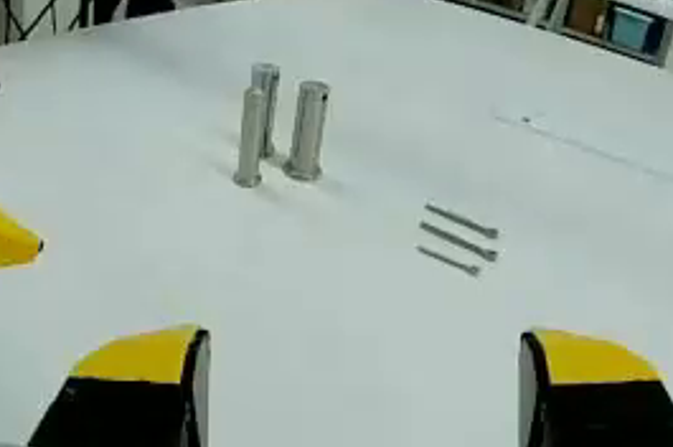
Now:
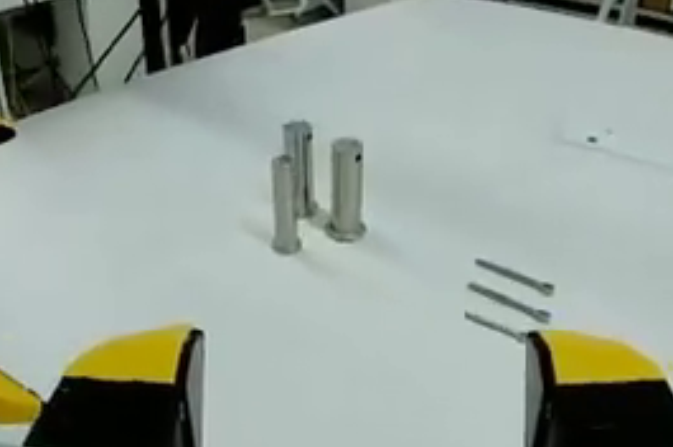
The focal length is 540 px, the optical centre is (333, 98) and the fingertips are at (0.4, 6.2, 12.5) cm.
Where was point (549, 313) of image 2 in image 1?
[496, 253]
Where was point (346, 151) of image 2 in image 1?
[313, 91]
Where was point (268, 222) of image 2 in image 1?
[230, 156]
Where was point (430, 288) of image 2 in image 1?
[383, 225]
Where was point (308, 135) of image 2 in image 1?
[275, 77]
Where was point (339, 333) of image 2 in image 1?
[303, 258]
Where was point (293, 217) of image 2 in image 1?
[257, 153]
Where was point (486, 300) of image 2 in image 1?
[436, 238]
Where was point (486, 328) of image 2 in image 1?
[436, 260]
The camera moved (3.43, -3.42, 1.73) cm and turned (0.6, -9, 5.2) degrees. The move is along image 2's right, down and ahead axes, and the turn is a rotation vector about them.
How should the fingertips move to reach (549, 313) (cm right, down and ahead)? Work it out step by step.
Match in image 1: (496, 253)
Lens distortion: too large to triangulate
Depth ≈ 27.0 cm
Right of the camera ≈ 12.2 cm
Down from the camera ≈ 12.1 cm
Offset = (right, down, depth) − fingertips = (12.2, 12.1, 27.0) − (0.4, 6.2, 12.5) = (11.8, 5.9, 14.5) cm
If I closed now, would that point be between the fingertips? no
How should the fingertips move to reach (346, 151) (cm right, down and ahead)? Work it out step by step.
Match in image 1: (313, 91)
Lens distortion: small
Corrected for the turn = (313, 91) rotated by (-0.6, 9, -5.2) degrees = (398, 95)
Parallax in y = 95 − 151 = -56 px
Pixels from centre = 95 − 98 = -3 px
Depth = (focal length × move down − pixels from centre × move ahead) ÷ parallax = (540 × (-3.42) − (-3) × 1.73) ÷ (-56) = (-1846.8 − (-5.19)) ÷ (-56) = -1841.61 ÷ (-56) = 32.9 cm
Right of the camera = (x − centre x) × depth ÷ focal length = (346 − 333) × 32.9 ÷ 540 = 0.8 cm
Down from the camera = (y − centre y) × depth ÷ focal length = (151 − 98) × 32.9 ÷ 540 = 3.2 cm
Offset = (right, down, depth) − fingertips = (0.8, 3.2, 32.9) − (0.4, 6.2, 12.5) = (0.4, -3.0, 20.4) cm
If I closed now, would that point be between the fingertips? no
